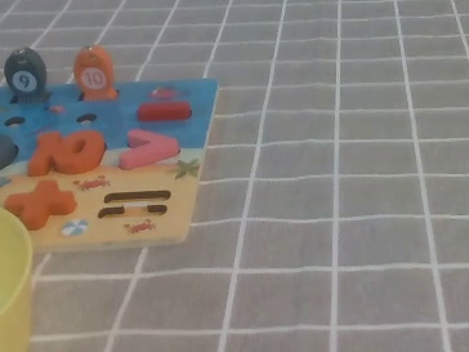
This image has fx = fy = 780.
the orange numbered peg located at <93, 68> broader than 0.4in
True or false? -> True.
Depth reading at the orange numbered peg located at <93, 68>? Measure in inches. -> 19.5
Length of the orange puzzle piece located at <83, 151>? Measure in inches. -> 1.5
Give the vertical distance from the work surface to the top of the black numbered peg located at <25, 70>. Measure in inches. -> 1.6
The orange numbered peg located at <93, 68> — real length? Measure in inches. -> 1.4
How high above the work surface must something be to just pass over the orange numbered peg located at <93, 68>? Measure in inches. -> 1.6
